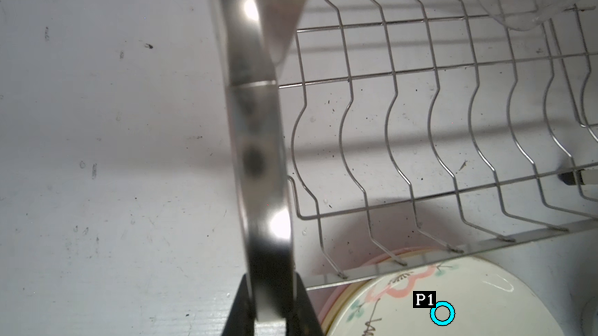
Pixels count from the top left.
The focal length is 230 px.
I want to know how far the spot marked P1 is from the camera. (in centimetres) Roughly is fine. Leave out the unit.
18

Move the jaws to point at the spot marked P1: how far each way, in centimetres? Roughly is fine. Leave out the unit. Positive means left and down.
[-13, 10]

